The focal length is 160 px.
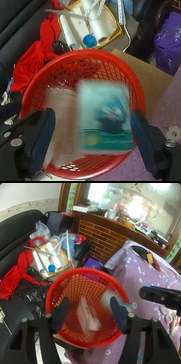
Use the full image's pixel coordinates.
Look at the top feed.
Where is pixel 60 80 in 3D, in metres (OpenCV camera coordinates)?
(-0.059, -0.018, 0.310)

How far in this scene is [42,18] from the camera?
2.875ft

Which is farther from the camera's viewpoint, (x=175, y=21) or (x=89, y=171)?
(x=175, y=21)

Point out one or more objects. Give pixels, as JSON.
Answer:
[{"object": "teal snack pouch", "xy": [104, 119]}]

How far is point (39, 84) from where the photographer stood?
28.8 cm

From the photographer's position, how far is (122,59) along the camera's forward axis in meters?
0.44

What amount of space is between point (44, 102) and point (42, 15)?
30.63 inches

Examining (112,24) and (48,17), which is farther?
(48,17)

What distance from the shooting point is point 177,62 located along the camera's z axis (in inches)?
31.20

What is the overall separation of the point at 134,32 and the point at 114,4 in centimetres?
19.5

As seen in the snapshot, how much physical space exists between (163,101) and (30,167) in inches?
8.28

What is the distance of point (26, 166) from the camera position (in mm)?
67

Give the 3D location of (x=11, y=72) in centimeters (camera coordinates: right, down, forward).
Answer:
(-50.5, -10.2, 91.8)

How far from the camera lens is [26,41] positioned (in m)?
0.89

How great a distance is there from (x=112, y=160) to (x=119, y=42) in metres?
0.55

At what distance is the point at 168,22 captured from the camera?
0.83 m

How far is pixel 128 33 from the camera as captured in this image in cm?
64.9

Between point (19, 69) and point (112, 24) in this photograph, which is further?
point (19, 69)
